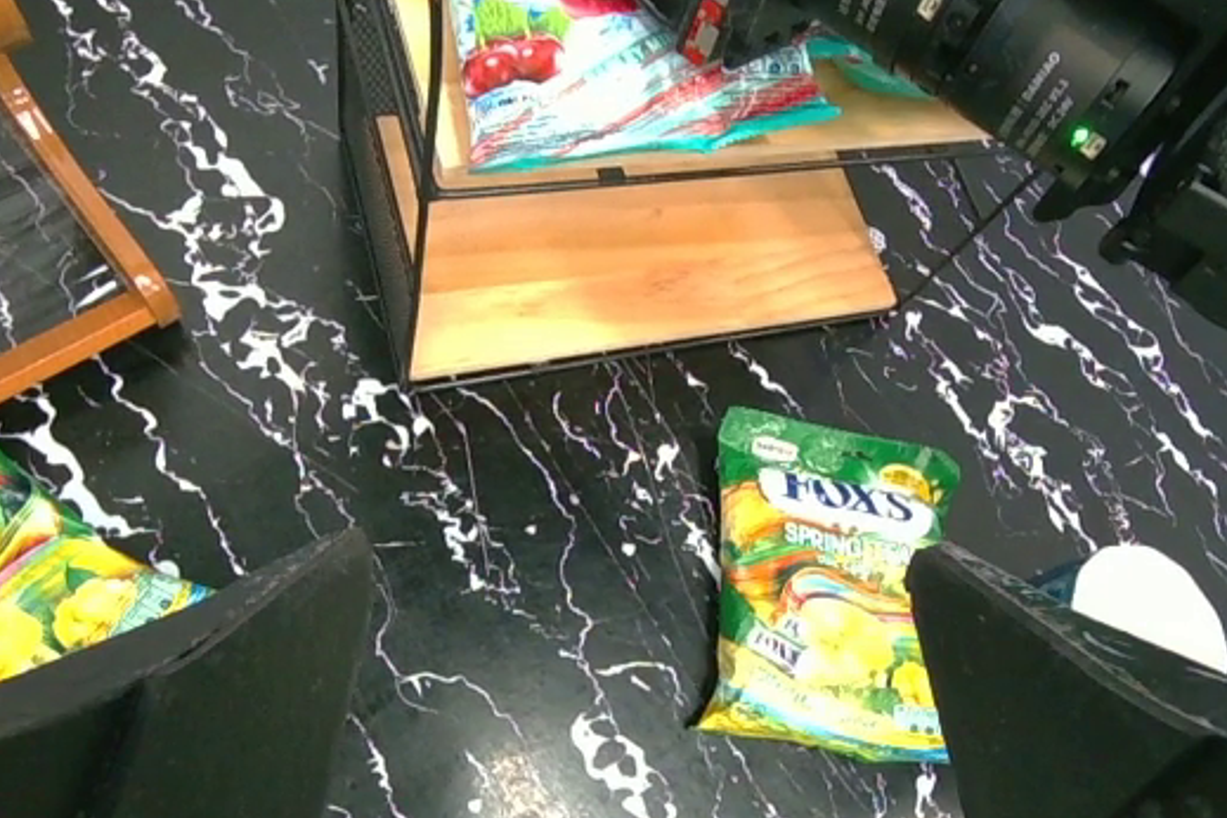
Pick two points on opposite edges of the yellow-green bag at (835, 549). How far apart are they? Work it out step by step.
True size: about 15.9 cm
Edges: (822, 747), (843, 431)
Apparent size = sqrt((843 - 822)^2 + (747 - 431)^2) = 317 px
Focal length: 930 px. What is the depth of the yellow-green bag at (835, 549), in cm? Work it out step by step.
Distance = focal length * true size / apparent size = 930 * 15.9 / 317 = 46.6 cm
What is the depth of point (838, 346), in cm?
53.9
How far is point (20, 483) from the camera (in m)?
0.354
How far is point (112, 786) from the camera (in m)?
0.075
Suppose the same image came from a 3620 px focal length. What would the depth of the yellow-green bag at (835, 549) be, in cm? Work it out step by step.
Distance = focal length * true size / apparent size = 3620 * 15.9 / 317 = 181.6 cm
